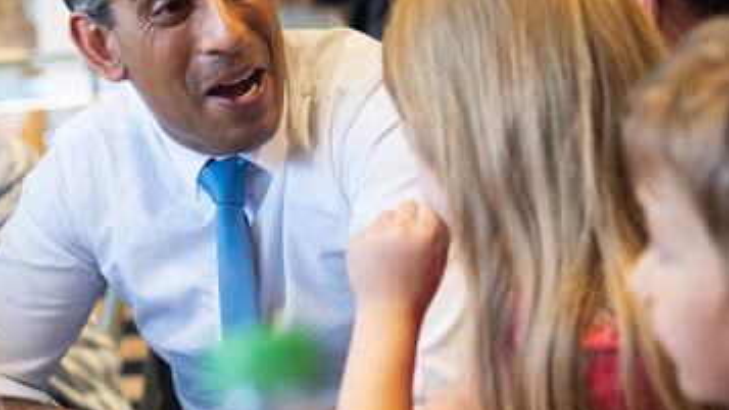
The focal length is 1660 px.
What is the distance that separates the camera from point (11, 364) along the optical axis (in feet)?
7.02

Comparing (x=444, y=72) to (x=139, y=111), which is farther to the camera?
(x=139, y=111)

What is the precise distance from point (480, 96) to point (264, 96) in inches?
31.1

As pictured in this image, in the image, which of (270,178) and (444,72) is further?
(270,178)

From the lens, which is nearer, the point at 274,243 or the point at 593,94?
the point at 593,94

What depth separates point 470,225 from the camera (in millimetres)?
1253

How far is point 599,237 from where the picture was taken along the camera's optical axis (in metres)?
1.24

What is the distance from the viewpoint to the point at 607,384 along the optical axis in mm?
1225

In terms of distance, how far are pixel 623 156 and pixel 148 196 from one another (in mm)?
1006

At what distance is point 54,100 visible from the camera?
327cm

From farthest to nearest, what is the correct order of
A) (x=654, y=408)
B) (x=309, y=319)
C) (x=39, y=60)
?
(x=39, y=60) > (x=309, y=319) > (x=654, y=408)

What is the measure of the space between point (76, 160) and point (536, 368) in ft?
3.57

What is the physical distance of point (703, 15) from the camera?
1686 millimetres

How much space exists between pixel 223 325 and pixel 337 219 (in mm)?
207

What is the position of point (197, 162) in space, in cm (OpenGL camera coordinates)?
(-21, 5, -209)

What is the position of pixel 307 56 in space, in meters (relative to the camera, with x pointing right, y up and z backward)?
(-0.07, 0.19, -2.14)

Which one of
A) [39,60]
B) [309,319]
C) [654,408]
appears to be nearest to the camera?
[654,408]

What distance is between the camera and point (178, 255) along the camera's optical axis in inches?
83.8

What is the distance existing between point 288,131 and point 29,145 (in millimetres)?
1368

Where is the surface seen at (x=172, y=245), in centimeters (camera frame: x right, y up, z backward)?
(-24, -5, -213)

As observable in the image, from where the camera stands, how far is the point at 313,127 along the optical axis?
2083mm

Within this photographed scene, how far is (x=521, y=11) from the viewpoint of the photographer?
4.07 feet

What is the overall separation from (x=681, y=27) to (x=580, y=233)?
0.51m
